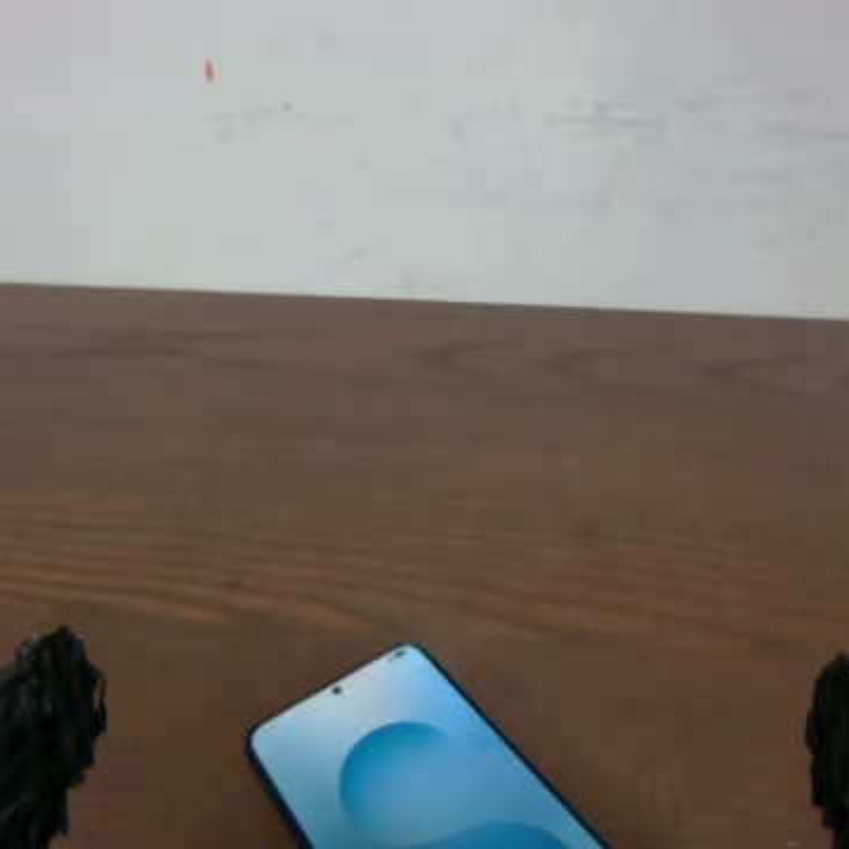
how far from the phone are the gripper tips right now
Measure in centimeters. Tell me briefly.
Around 18.0 cm, I'd say.
